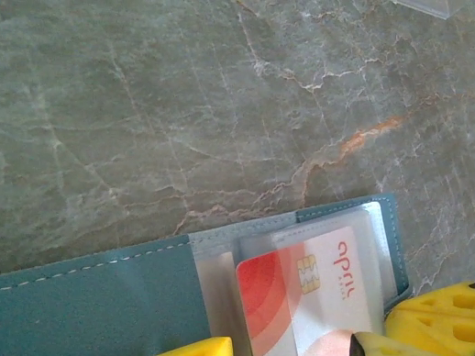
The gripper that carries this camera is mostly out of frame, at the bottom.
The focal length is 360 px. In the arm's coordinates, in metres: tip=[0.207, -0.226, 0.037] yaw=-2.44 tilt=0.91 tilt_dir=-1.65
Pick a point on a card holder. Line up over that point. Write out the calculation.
Card holder: pixel (77, 318)
Spot straight below the gripper: (265, 346)
Gap right in the picture ≈ -0.046 m
Gap up in the picture ≈ 0.011 m
Picture right, in the arm's axes = (cos(yaw), sin(yaw)) = (cos(-2.44), sin(-2.44)) = (-0.764, -0.645)
Picture up, in the arm's axes = (-sin(yaw), cos(yaw)) = (0.645, -0.764)
Move = gap right * picture right + gap up * picture up = -0.046 * (-0.764, -0.645) + 0.011 * (0.645, -0.764) = (0.042, 0.021) m
New position = tip + move = (0.207, -0.226) + (0.042, 0.021) = (0.249, -0.205) m
Distance to move = sqrt(0.042^2 + 0.021^2) = 0.047 m
Lined up already (within 0.02 m)? 0.047 >= 0.02, so no
